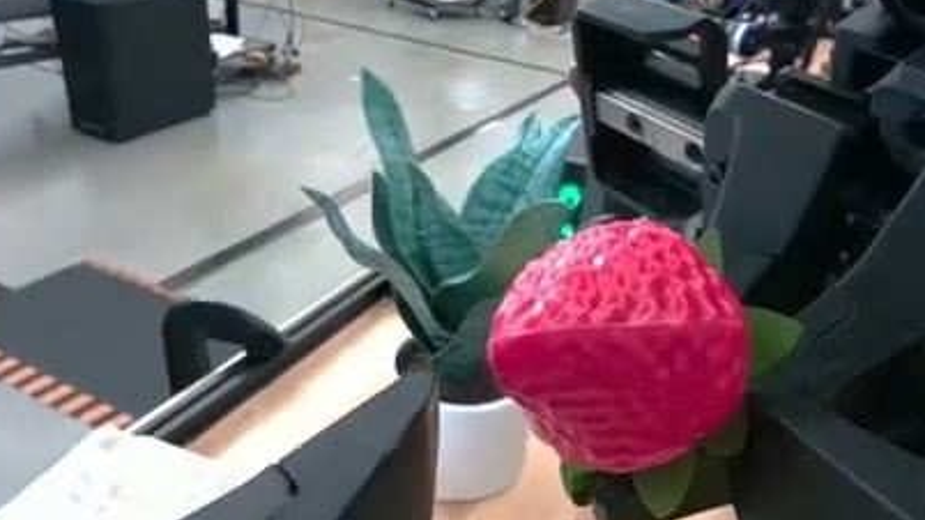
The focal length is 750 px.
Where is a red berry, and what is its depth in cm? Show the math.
Pixel: (622, 341)
Edges: (552, 247), (694, 446)
Apparent size = √((694 - 552)² + (446 - 247)²) = 244 px
Real size ≈ 3.1 cm
Distance from the camera = focal length · real size / apparent size = 750 · 3.1 / 244 = 9.5 cm
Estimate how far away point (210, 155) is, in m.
3.212
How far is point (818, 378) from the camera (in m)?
0.112
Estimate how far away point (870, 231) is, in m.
0.142
